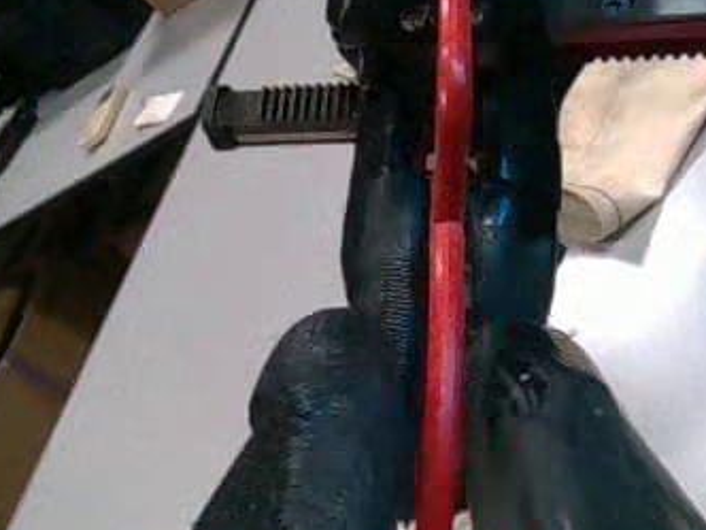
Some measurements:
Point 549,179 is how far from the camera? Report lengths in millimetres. 157 millimetres, roughly.
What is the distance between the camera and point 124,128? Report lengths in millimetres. It's 1180 millimetres away.
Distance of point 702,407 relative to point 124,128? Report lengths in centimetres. It's about 96.6 centimetres.
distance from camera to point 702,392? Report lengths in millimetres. I'd say 368 millimetres.
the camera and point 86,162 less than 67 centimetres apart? no
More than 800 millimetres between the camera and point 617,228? no
